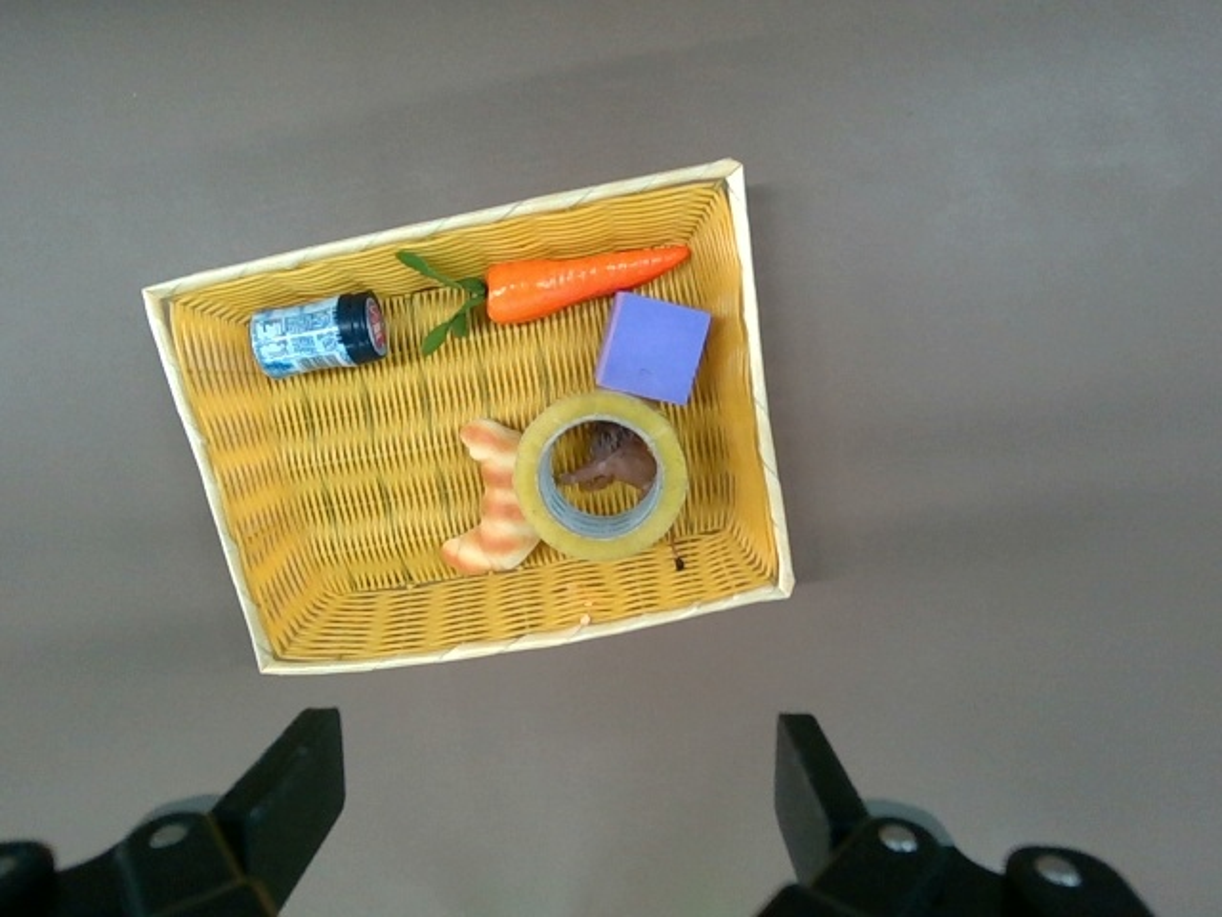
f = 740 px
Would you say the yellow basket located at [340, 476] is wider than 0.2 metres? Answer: yes
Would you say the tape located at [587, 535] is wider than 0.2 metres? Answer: no
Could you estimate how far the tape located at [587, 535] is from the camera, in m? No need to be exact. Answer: It's roughly 0.49 metres from the lens.
